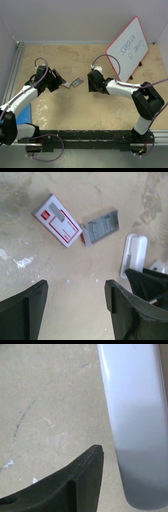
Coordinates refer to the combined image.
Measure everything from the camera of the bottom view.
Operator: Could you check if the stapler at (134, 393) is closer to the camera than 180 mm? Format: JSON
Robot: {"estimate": true}
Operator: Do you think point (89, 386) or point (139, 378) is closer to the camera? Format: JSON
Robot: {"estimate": "point (139, 378)"}
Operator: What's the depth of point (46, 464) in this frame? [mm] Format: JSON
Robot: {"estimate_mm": 194}
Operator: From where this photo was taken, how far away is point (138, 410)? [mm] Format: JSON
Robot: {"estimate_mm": 127}
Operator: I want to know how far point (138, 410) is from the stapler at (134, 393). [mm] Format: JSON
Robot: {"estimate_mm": 8}
